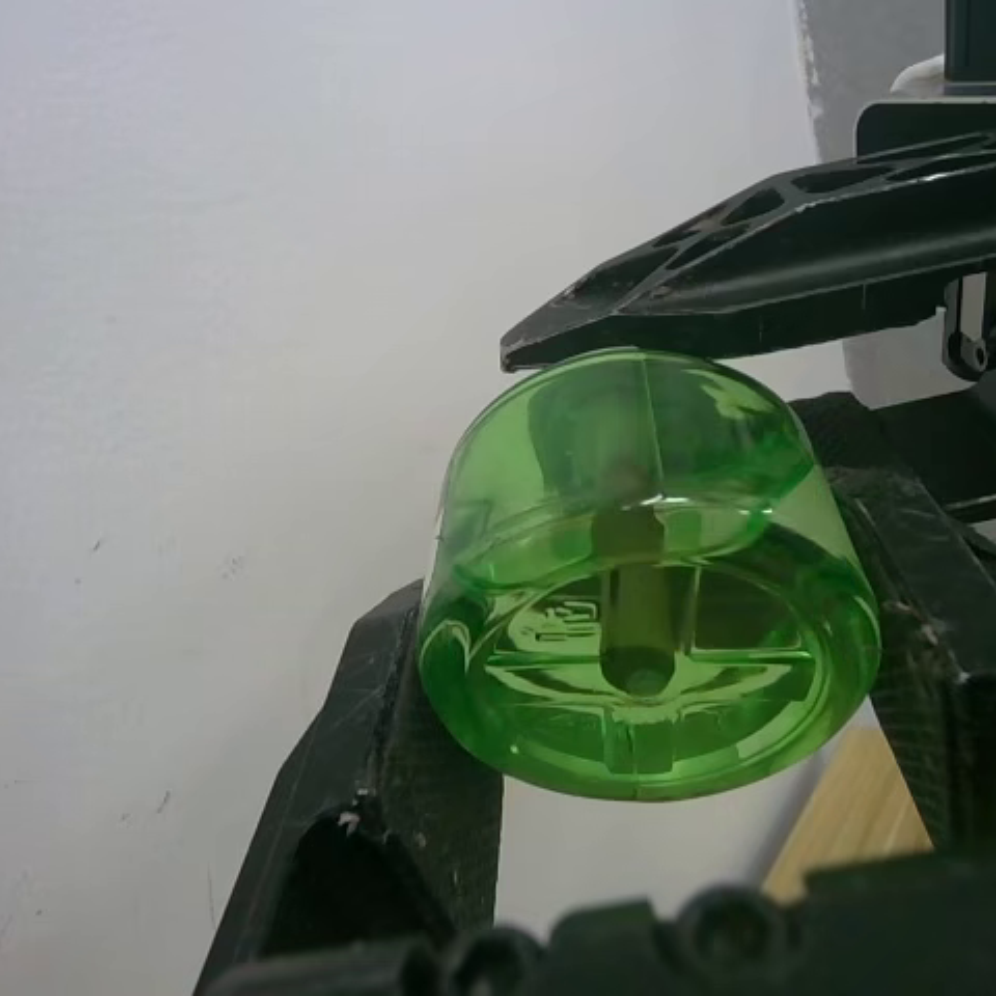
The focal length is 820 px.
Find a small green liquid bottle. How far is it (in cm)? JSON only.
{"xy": [648, 621], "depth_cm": 7.3}
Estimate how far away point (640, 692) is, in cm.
7.7
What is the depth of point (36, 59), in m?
0.215
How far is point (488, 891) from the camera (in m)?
0.080
